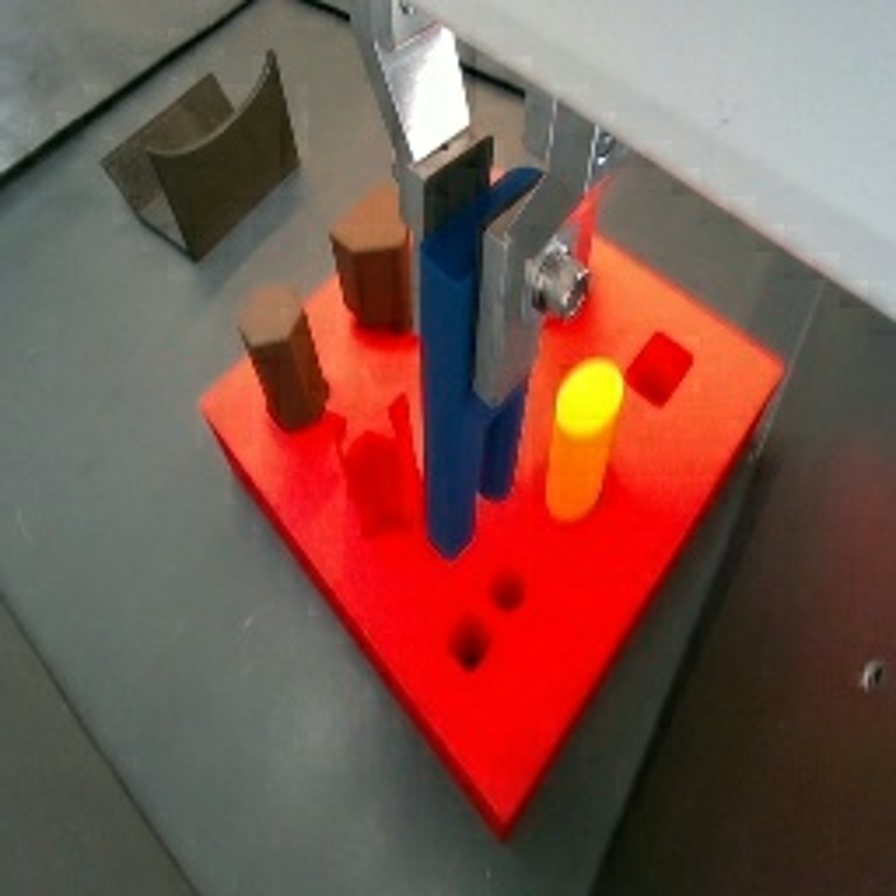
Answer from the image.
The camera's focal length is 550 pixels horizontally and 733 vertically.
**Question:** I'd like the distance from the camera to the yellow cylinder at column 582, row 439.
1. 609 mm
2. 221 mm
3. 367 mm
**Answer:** 2

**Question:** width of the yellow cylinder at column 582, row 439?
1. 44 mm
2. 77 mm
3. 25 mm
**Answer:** 3

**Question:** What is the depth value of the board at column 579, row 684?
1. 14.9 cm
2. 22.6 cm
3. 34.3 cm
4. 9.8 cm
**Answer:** 2

